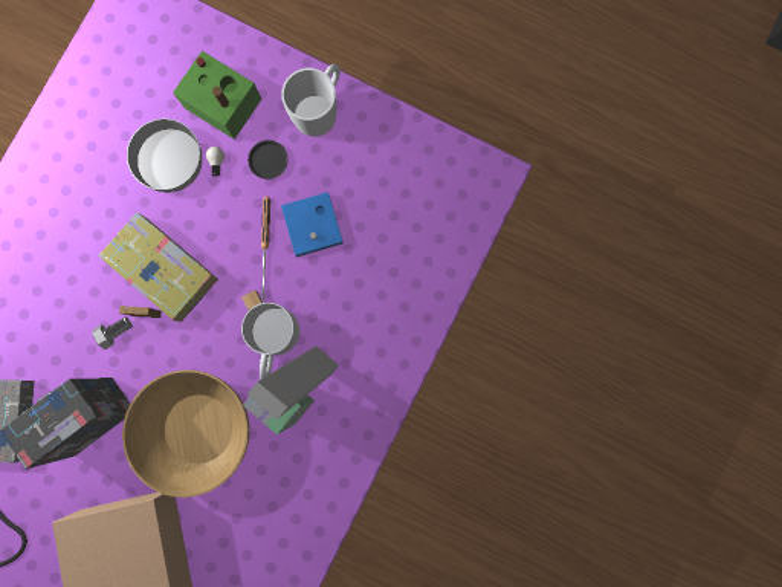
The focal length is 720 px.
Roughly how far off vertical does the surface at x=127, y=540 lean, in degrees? 90 deg
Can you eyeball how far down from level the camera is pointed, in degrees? 84 deg
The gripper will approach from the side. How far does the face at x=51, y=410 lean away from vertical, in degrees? 90 deg
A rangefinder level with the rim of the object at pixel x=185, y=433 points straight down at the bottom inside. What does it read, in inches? 2.7 inches
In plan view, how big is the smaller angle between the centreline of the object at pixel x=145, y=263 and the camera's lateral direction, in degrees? 40 deg
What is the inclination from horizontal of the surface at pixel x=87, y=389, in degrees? 89 deg
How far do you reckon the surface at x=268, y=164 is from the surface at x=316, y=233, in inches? 5.3 inches
